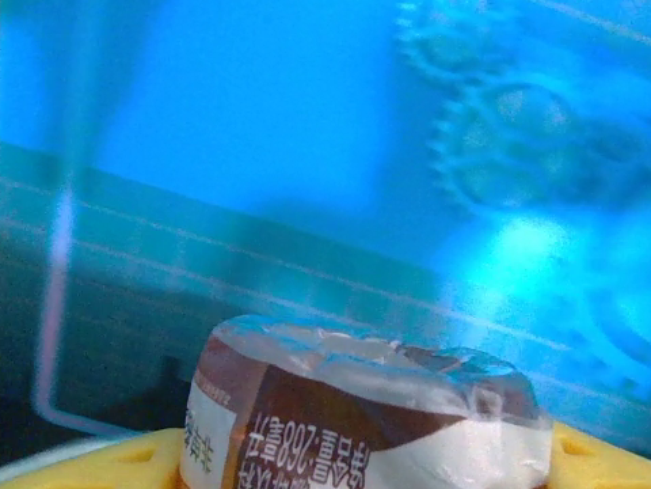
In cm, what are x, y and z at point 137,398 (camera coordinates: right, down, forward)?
(-17.6, 14.5, 49.3)

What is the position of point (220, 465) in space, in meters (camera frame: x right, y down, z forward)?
(-0.014, 0.029, 0.069)

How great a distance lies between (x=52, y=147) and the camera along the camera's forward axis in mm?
414

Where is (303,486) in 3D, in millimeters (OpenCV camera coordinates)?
(-3, 30, 64)

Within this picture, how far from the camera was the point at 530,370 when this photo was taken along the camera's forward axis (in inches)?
18.28

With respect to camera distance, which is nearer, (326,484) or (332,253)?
(326,484)

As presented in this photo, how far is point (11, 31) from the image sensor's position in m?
0.39

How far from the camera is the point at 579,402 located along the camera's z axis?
1.555 ft

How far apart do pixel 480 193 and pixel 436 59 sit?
0.11m

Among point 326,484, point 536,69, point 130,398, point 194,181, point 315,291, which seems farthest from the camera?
point 130,398

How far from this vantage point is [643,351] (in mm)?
453

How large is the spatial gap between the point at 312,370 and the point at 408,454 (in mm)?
16

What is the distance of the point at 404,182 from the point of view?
16.27 inches

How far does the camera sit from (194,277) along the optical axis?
44.9cm

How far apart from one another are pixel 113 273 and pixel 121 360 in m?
0.09

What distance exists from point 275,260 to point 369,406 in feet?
1.24

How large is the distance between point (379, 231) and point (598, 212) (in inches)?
6.90

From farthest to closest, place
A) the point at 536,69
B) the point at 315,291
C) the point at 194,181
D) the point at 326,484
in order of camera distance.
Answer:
1. the point at 315,291
2. the point at 194,181
3. the point at 536,69
4. the point at 326,484

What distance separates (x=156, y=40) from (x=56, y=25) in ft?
0.23

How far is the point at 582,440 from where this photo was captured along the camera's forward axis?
82mm

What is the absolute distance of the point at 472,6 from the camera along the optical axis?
369 mm

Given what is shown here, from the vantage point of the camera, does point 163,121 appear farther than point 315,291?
No

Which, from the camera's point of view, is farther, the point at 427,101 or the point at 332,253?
the point at 332,253
